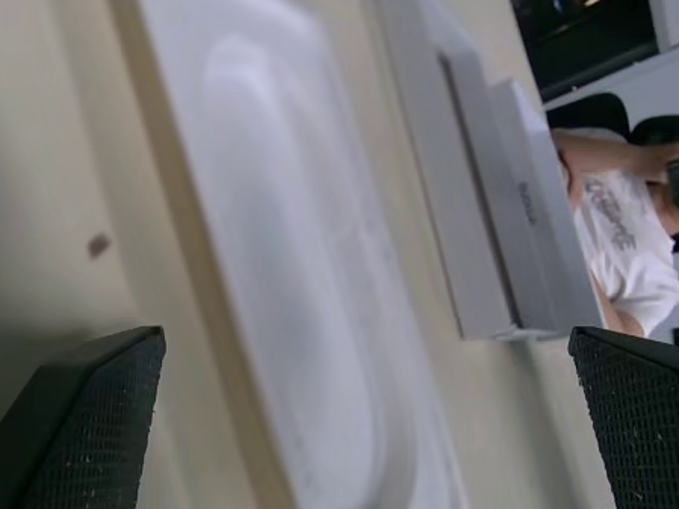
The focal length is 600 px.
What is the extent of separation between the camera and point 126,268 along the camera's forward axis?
11.6cm

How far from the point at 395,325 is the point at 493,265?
11.3 cm

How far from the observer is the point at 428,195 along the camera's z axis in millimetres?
306

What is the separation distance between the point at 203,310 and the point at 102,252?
28 millimetres

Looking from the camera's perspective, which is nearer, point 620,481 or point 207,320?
point 620,481

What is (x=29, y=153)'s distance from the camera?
0.106 m

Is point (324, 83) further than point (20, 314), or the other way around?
point (324, 83)

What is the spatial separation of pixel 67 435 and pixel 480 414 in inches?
9.41

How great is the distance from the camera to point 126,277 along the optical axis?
0.116 metres

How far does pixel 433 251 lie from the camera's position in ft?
0.961

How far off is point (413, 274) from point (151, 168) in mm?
149

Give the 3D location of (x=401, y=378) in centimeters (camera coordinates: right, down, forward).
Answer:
(2.1, 4.2, 20.1)

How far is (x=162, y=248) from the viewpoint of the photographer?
127 mm

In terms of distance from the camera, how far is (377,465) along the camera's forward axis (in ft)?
0.564

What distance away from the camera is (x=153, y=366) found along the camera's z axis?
9.6 cm

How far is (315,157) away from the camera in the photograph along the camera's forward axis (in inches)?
7.74

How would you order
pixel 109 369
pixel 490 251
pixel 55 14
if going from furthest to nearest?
pixel 490 251
pixel 55 14
pixel 109 369

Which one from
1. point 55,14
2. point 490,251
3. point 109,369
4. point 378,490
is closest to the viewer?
point 109,369

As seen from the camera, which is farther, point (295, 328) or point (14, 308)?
point (295, 328)

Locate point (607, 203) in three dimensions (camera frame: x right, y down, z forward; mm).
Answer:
(488, -93, 1109)

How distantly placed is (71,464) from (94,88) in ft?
0.289

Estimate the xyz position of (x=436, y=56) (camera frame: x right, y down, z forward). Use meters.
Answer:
(0.052, -0.107, 0.331)
